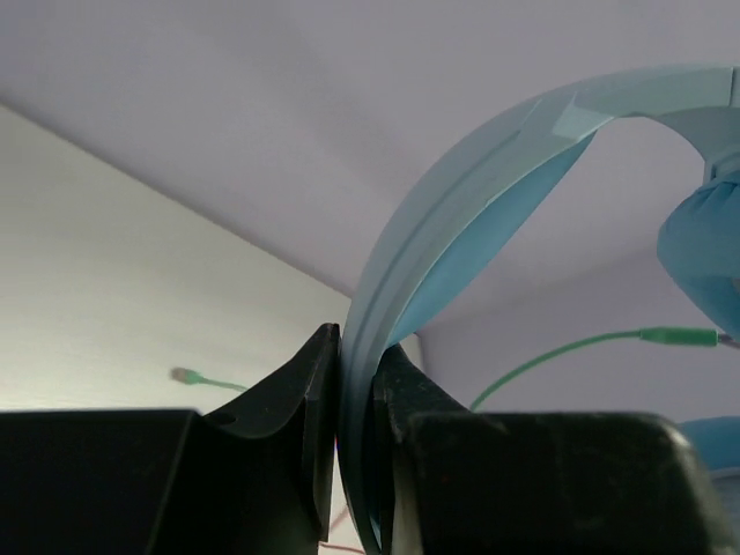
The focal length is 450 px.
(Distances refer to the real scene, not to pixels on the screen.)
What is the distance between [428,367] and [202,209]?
62.0cm

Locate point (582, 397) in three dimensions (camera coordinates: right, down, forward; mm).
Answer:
(390, 211, 838)

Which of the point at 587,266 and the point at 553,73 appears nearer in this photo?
the point at 553,73

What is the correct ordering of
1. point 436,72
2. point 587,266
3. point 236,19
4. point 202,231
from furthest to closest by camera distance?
1. point 587,266
2. point 202,231
3. point 436,72
4. point 236,19

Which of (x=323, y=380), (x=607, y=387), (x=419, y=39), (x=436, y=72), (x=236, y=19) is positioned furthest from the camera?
(x=607, y=387)

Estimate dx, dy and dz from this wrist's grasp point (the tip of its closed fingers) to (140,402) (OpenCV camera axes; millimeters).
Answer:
(-234, 107, 314)

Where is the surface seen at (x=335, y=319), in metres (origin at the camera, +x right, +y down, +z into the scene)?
(-0.068, 0.065, 0.824)

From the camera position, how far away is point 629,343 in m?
0.824

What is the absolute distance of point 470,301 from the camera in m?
0.978

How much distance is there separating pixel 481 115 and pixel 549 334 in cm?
52.6

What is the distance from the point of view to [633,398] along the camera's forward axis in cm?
79.2

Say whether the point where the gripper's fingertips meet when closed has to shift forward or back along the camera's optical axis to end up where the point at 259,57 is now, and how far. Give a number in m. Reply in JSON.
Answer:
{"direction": "forward", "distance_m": 0.302}

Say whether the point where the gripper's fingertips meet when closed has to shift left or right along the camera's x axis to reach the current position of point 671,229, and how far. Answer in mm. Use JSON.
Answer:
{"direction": "right", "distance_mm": 99}

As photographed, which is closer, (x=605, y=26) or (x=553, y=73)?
(x=605, y=26)

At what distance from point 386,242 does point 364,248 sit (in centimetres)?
66.0

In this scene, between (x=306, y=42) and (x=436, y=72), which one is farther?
(x=436, y=72)

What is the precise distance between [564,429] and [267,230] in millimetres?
691

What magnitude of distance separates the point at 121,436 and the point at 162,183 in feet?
2.046

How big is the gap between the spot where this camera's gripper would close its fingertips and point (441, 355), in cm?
90.7

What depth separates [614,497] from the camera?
3.0 centimetres

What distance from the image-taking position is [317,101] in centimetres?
50.5

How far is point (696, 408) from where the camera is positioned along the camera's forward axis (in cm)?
73.5

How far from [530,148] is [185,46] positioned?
45.0cm

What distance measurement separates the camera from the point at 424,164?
612 millimetres

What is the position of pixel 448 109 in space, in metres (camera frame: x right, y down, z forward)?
(0.089, -0.208, 0.536)

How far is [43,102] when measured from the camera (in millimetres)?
465

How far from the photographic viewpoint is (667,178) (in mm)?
686
